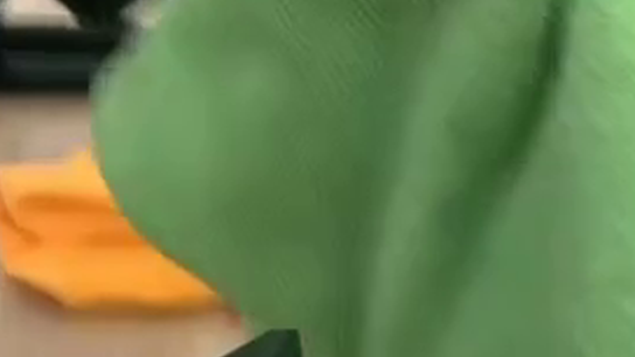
Operator: depth from camera for point (311, 262)
Robot: 12.5 cm
Operator: Not the pixel distance, the real one: how far is point (468, 276) from point (311, 262)?
Robot: 3.4 cm
Operator: What is the true 3D distance from point (68, 334) to point (288, 187)?
Robot: 31.0 cm
Operator: Using depth, how far is point (304, 325) from point (176, 31)?
Robot: 5.2 cm
Operator: For point (288, 187) and point (542, 143), which is farther from the camera?
Robot: point (288, 187)
